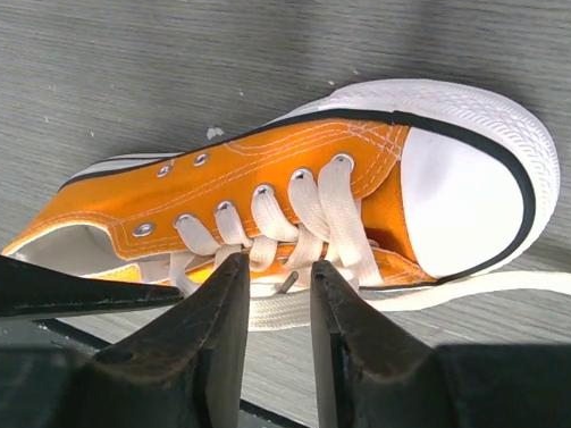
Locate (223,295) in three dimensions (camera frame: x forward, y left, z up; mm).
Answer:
(106, 13, -18)

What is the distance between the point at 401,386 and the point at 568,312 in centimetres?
20.7

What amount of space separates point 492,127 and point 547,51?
4.3 centimetres

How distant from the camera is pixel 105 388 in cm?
4.2

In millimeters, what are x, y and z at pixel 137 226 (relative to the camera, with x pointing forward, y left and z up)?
(204, 61, -5)

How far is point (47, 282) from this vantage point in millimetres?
130

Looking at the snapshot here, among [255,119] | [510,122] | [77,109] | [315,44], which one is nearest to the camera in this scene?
[510,122]

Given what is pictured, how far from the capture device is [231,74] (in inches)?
8.96

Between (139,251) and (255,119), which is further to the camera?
(255,119)

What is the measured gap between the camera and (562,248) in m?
0.202

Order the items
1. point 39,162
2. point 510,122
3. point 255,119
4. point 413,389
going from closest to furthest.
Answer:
1. point 413,389
2. point 510,122
3. point 255,119
4. point 39,162

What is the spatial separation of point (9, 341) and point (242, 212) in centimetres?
33.6

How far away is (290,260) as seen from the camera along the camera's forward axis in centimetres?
18.7

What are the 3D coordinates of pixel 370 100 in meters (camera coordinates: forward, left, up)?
(0.177, -0.031, 0.041)

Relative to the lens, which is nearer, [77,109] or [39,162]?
[77,109]

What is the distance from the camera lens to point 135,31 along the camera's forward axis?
23.8 centimetres

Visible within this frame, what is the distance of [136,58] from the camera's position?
0.245 meters

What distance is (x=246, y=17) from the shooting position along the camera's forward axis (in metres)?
0.212

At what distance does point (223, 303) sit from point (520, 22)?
0.482ft

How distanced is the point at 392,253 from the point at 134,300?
92 mm

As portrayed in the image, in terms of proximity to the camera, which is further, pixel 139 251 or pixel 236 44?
pixel 236 44

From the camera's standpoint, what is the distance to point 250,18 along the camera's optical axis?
211mm

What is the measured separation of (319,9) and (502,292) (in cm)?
14.8
